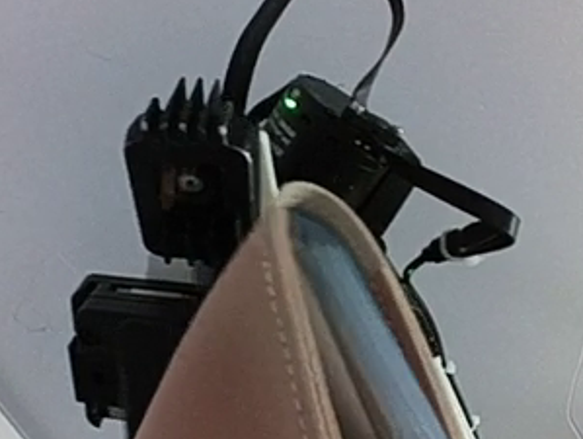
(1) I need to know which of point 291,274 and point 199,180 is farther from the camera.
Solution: That would be point 199,180.
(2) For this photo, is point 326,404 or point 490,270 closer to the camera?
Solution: Closer: point 326,404
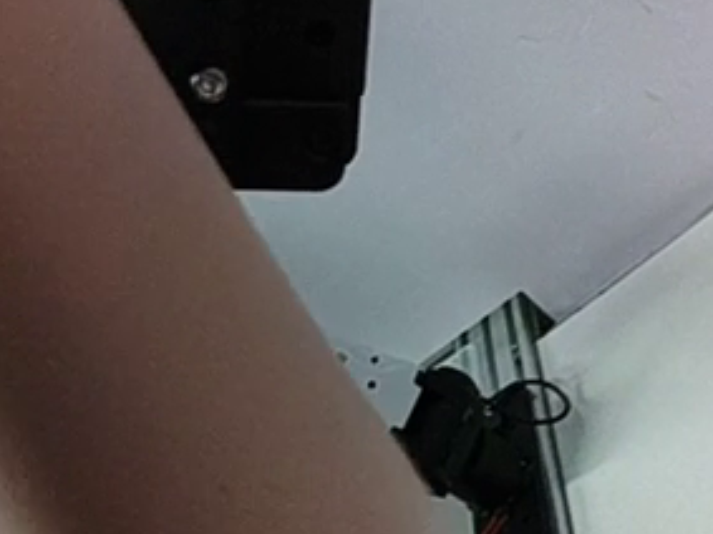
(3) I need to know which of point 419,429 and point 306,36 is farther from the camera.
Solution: That would be point 419,429.
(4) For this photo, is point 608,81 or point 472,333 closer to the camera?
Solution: Closer: point 608,81
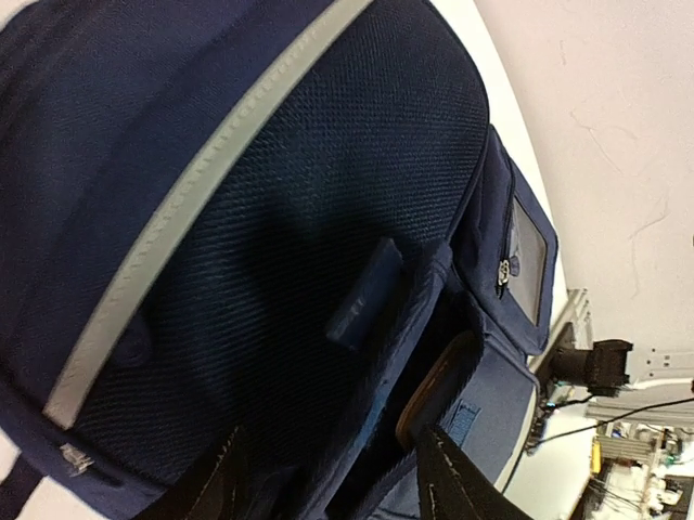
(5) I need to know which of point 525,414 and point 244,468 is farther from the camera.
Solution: That would be point 525,414.
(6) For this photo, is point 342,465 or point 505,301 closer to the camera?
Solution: Closer: point 342,465
